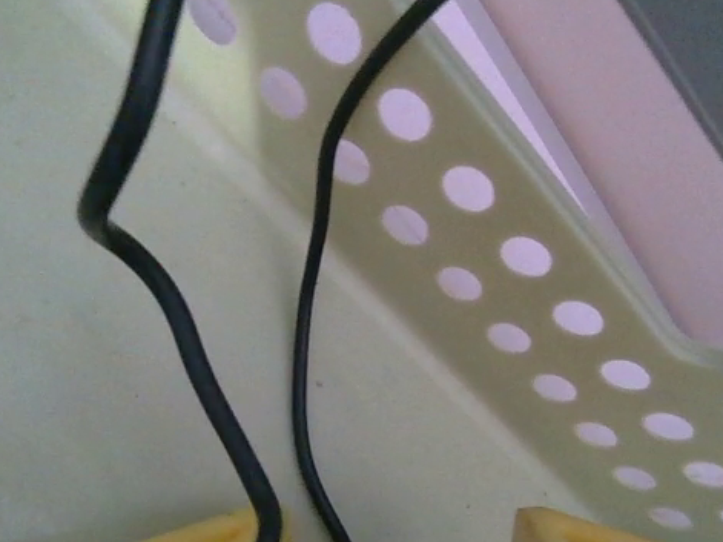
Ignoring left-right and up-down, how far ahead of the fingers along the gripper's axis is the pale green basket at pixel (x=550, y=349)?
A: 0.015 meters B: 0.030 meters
B

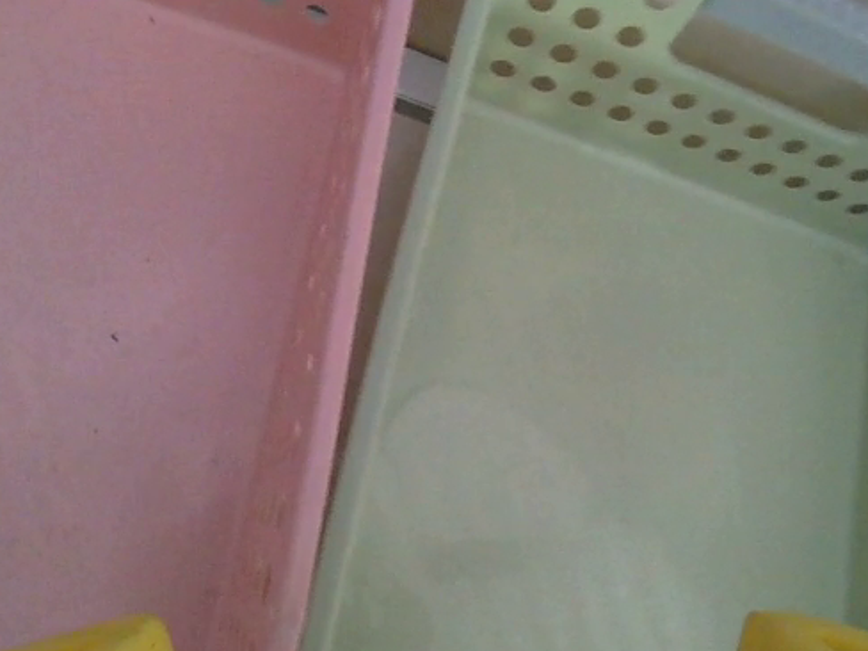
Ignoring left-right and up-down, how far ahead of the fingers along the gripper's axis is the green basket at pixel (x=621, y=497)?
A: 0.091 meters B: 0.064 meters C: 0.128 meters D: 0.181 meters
C

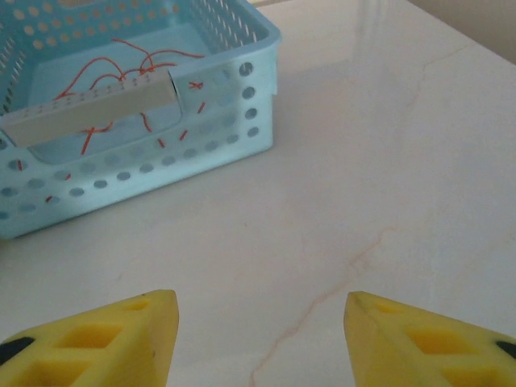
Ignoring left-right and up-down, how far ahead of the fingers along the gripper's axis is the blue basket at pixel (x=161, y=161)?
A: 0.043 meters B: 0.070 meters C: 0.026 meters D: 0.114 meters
D

